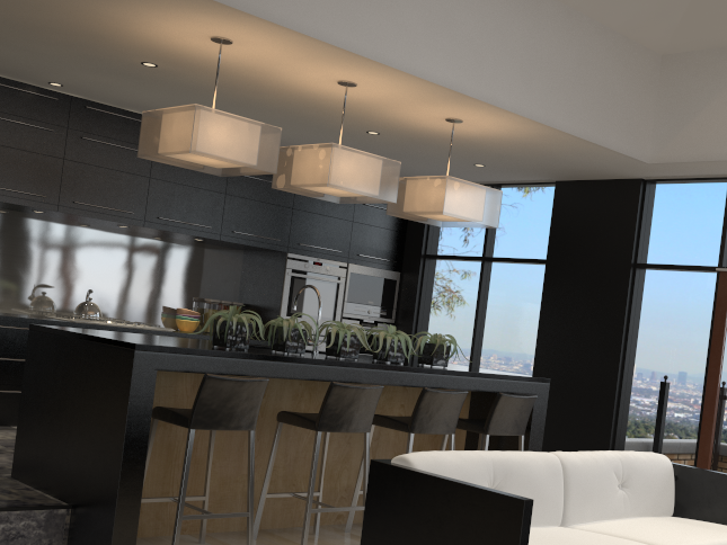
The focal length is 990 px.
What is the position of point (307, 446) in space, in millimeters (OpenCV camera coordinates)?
(-344, 1068, 6085)

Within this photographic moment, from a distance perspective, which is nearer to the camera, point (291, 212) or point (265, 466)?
point (265, 466)

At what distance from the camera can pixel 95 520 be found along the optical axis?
4.76m

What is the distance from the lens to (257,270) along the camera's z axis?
370 inches

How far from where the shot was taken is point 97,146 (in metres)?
7.86

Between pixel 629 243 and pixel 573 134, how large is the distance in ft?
5.29

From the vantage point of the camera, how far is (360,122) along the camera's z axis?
287 inches

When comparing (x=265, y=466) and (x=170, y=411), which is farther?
(x=265, y=466)

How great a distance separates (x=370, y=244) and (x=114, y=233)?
2411 mm

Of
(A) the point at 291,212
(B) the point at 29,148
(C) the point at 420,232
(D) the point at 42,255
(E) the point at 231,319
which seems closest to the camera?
(E) the point at 231,319

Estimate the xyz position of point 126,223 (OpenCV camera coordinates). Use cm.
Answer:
(-186, -38, 804)

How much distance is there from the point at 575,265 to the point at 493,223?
1.96 m

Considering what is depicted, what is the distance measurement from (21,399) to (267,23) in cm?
242

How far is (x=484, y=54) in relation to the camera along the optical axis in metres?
6.15

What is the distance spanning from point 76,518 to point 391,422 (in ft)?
6.24

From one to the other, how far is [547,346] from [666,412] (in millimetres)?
1254

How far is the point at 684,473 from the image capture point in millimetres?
5056

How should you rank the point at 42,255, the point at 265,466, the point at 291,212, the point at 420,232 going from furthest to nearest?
the point at 420,232 → the point at 291,212 → the point at 42,255 → the point at 265,466

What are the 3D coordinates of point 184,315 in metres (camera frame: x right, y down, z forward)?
(-1.59, 0.39, 8.98)

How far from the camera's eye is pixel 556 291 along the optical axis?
852 centimetres

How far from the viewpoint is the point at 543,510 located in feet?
14.2

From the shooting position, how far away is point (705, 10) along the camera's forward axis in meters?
6.72

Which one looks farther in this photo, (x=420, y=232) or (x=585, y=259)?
(x=420, y=232)
